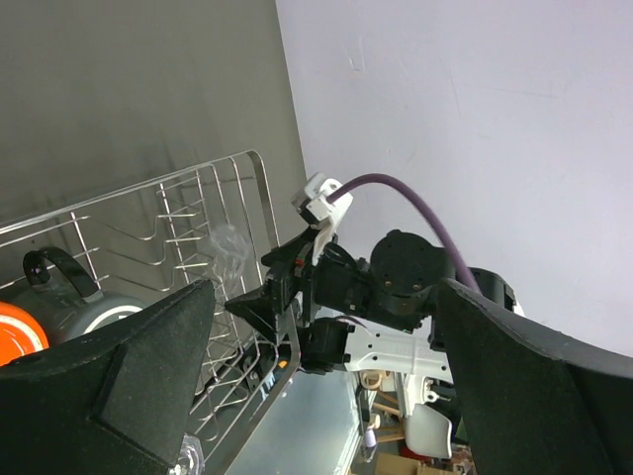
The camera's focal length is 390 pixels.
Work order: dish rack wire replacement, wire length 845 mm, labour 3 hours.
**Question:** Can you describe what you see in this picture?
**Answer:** A wire rack holding a dark mug, an orange item and clear objects stands on a grey surface, with another robot arm reaching over its edge and a white wall and cluttered floor beyond.

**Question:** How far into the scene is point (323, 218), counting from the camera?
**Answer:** 351 mm

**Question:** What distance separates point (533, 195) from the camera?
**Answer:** 719 mm

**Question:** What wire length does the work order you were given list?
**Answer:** The work order lists a wire length of 845 mm.

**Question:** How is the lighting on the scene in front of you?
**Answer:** Fairly even, slightly dim indoor light

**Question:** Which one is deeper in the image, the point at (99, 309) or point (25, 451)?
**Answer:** The point at (99, 309)

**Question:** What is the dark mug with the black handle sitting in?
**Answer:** A metal wire rack

